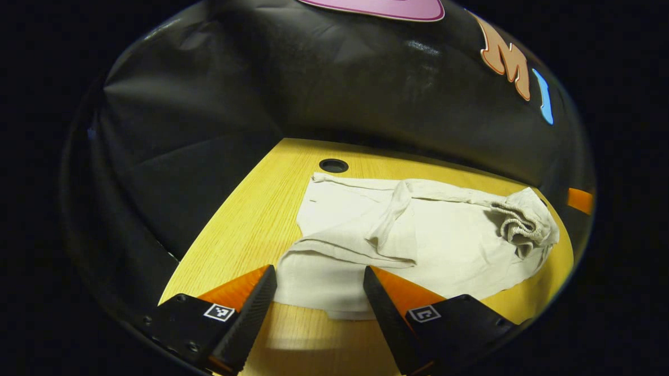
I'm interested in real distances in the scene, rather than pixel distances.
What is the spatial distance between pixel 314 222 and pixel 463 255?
6.98 inches

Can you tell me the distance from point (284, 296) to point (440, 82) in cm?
39.7

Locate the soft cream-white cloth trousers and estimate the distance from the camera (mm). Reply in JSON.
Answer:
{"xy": [448, 251], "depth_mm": 158}

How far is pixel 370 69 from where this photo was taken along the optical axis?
22.6 cm

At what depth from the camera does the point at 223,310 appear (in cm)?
5.6

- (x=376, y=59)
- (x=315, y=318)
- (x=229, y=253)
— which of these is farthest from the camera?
(x=376, y=59)

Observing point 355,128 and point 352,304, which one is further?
point 355,128

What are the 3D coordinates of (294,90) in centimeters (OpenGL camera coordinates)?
(-6.5, 19.2, -26.6)

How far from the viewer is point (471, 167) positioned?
357mm

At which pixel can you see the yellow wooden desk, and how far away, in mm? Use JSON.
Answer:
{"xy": [244, 235], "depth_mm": 163}

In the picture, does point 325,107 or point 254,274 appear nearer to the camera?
point 254,274

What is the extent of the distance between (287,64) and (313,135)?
0.174 m

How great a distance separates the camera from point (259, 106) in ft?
0.946

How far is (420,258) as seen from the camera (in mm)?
153

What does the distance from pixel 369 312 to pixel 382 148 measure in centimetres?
32.9

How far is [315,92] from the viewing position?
268 mm

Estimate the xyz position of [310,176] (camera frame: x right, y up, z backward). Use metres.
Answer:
(-0.034, 0.020, -0.261)

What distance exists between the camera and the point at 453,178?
0.310 meters

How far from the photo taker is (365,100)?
0.274 meters
